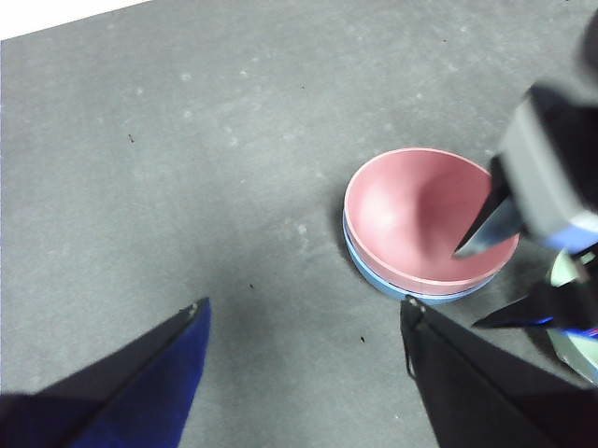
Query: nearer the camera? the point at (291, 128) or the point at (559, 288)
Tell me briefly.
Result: That would be the point at (559, 288).
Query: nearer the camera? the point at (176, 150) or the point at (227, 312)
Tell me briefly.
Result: That would be the point at (227, 312).
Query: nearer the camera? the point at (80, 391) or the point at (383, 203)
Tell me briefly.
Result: That would be the point at (80, 391).
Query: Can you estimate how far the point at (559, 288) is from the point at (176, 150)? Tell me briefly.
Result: Looks like 44.3 centimeters.
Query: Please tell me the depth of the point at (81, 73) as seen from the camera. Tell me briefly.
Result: Depth: 62.0 centimeters.
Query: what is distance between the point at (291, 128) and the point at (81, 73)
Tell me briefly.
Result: The distance is about 32.8 centimeters.
